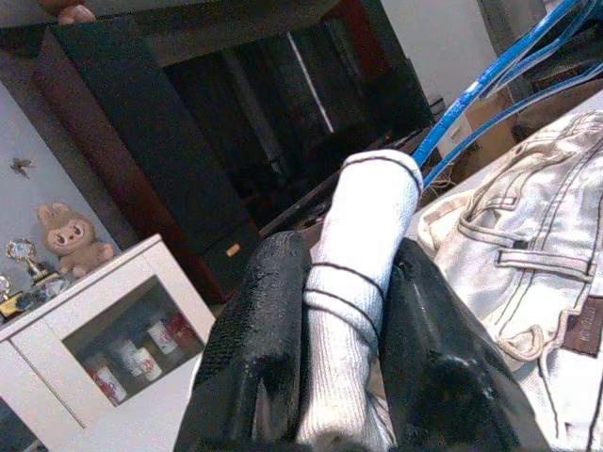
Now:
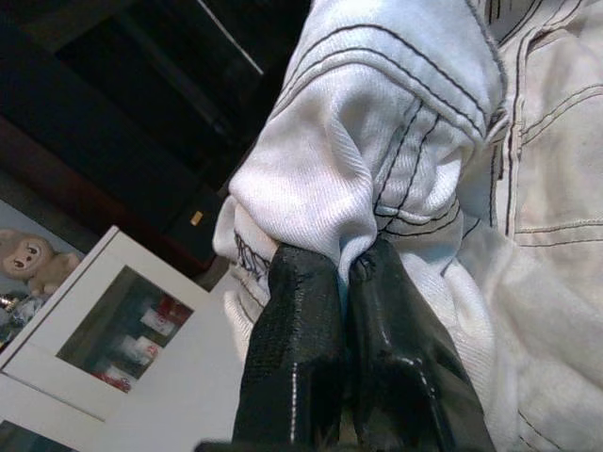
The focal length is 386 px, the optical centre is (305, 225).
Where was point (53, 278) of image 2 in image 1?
[84, 262]
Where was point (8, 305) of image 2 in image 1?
[36, 274]
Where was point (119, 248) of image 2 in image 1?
[155, 256]
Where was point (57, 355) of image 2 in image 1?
[63, 341]
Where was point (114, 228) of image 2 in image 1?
[157, 236]
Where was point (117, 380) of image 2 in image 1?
[105, 383]
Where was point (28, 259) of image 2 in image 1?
[70, 237]
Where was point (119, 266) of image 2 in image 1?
[148, 274]
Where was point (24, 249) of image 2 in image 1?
[71, 227]
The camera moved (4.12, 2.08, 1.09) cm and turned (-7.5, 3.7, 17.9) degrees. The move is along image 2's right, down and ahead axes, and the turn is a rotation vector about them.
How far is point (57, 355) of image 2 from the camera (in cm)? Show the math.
Same point in image 1: (63, 341)
Lens distortion: small
With the camera's turn undone = (63, 341) rotated by (7.5, -3.7, -17.9) degrees = (79, 363)
Disparity in x = 79 − 57 = 22 px
Pixels from centre = 79 − 305 = -226 px
Depth = (focal length × move right − pixels from centre × move ahead) / disparity = (386 × 4.12 − (-226) × 1.09) / 22 = (1590.32 − (-246.34)) / 22 = 1836.66 / 22 = 83.5 cm
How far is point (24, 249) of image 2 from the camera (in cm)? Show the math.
Same point in image 1: (71, 227)
Lens distortion: small
With the camera's turn undone = (71, 227) rotated by (7.5, -3.7, -17.9) degrees = (42, 255)
Disparity in x = 42 − 24 = 18 px
Pixels from centre = 42 − 305 = -263 px
Depth = (focal length × move right − pixels from centre × move ahead) / disparity = (386 × 4.12 − (-263) × 1.09) / 18 = (1590.32 − (-286.67)) / 18 = 1876.99 / 18 = 104.3 cm
